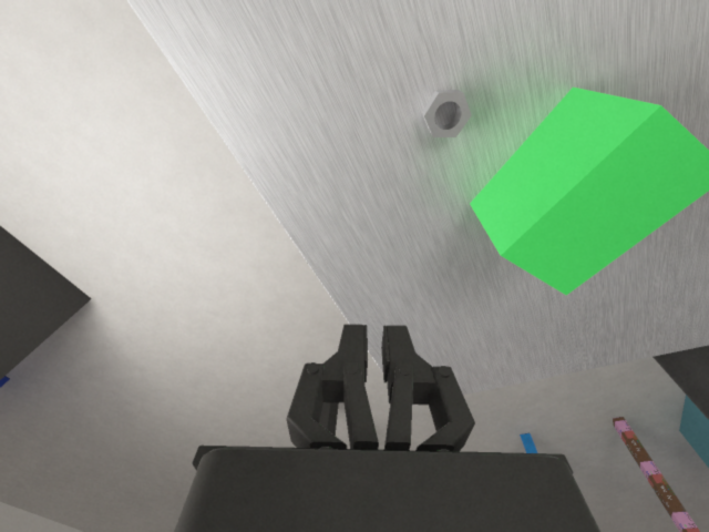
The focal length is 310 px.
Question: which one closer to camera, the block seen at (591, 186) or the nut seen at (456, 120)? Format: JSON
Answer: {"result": "block"}

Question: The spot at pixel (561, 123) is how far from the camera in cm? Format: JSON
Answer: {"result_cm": 18.7}

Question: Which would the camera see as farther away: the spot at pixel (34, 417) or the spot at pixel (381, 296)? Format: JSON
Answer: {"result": "spot at pixel (34, 417)"}

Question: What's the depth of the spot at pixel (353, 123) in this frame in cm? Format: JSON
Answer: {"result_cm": 21.2}

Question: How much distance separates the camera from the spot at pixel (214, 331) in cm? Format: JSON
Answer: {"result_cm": 128.3}

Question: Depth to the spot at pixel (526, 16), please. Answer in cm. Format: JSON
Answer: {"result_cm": 17.5}

